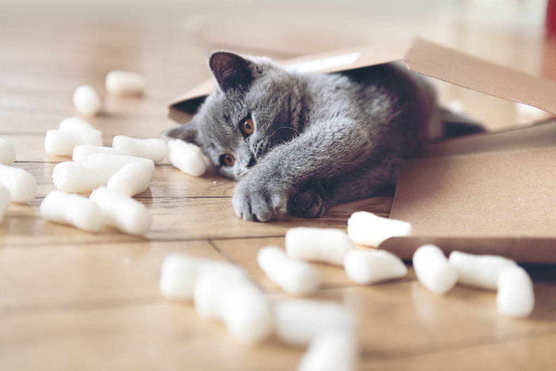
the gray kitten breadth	4.4 in
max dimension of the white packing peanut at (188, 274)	1.8 in
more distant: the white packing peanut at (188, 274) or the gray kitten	the gray kitten
